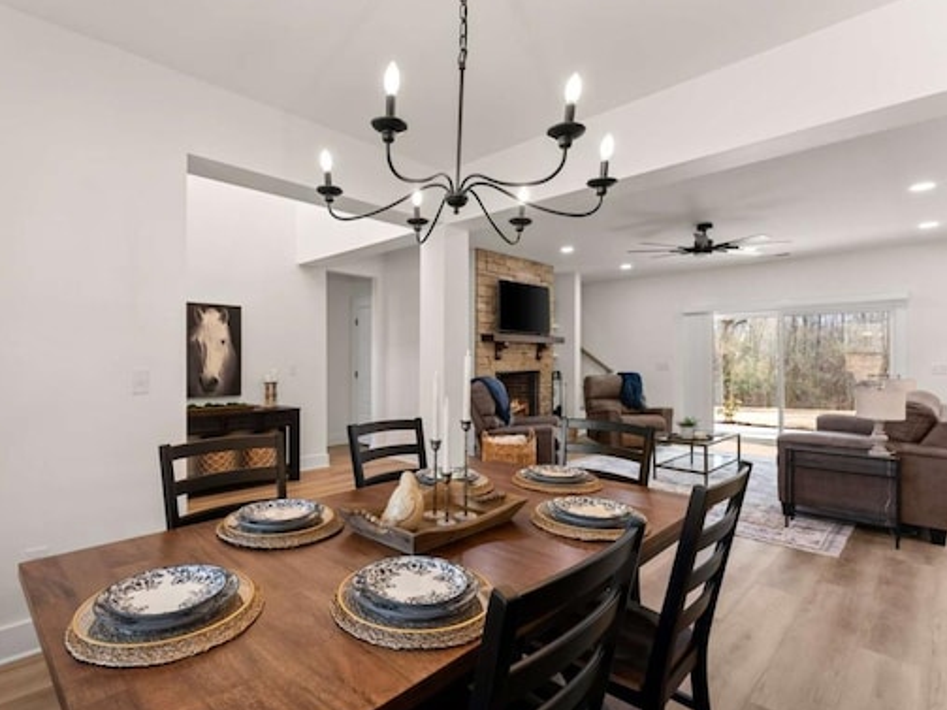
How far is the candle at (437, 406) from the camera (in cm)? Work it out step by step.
Opposite edges: (439, 373), (435, 441)
Actual size ~ 20.2 cm
Size in pixels = sqrt((439 - 435)**2 + (441 - 373)**2) = 68 px
Focal length ~ 500 px
Distance = focal length * actual size / size in pixels = 500 * 20.2 / 68 = 148.5 cm
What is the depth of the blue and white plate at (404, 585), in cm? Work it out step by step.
Opposite edges: (347, 593), (478, 582)
Actual size ~ 27.8 cm
Size in pixels = sqrt((478 - 347)**2 + (593 - 582)**2) = 131 px
Distance = focal length * actual size / size in pixels = 500 * 27.8 / 131 = 106.1 cm
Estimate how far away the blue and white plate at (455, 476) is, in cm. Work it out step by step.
Opposite edges: (417, 477), (484, 478)
Actual size ~ 25.2 cm
Size in pixels = sqrt((484 - 417)**2 + (478 - 477)**2) = 67 px
Distance = focal length * actual size / size in pixels = 500 * 25.2 / 67 = 188.1 cm
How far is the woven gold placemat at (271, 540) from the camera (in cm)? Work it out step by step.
Opposite edges: (216, 535), (344, 523)
Actual size ~ 36.6 cm
Size in pixels = sqrt((344 - 216)**2 + (535 - 523)**2) = 129 px
Distance = focal length * actual size / size in pixels = 500 * 36.6 / 129 = 141.9 cm
